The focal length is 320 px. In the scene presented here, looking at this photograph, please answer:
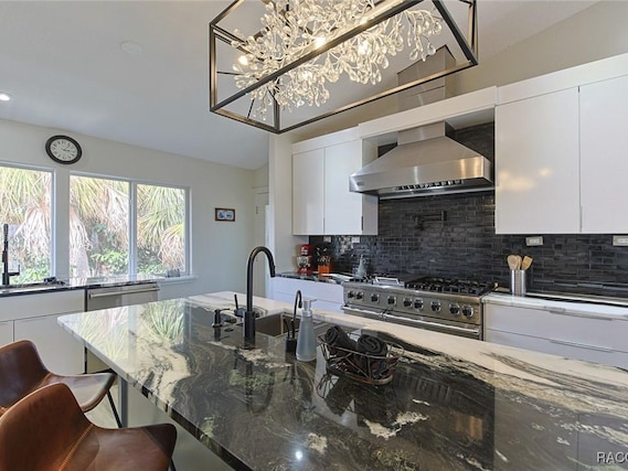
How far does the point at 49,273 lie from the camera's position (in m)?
3.40

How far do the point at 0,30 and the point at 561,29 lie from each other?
162 inches

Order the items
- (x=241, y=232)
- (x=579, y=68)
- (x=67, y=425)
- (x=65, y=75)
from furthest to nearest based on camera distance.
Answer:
(x=241, y=232), (x=65, y=75), (x=579, y=68), (x=67, y=425)

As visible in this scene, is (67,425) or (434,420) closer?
(434,420)

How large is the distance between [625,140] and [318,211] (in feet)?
8.82

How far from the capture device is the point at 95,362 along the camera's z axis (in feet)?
10.2

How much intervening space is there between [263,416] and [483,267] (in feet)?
8.59

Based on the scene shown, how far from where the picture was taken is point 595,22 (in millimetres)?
2349

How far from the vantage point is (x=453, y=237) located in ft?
9.92

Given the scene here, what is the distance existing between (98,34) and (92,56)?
0.86 ft

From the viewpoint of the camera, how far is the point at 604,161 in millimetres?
2056

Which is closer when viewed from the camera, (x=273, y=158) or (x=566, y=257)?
(x=566, y=257)

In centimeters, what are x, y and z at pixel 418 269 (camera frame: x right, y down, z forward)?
(110, 36, 326)

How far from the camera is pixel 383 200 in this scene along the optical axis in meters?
3.56

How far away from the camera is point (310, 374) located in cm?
107

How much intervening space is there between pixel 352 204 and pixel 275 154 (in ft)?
3.98

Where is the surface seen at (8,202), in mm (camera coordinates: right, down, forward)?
(-2991, -324, 3216)

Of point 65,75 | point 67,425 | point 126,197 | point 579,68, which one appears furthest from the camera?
point 126,197

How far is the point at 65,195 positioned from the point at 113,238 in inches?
26.5

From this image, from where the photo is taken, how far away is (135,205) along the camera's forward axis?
411 cm

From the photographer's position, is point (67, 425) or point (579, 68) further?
point (579, 68)

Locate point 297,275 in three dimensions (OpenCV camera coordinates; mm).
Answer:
(-192, 477, 3795)

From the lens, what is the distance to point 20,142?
10.5ft
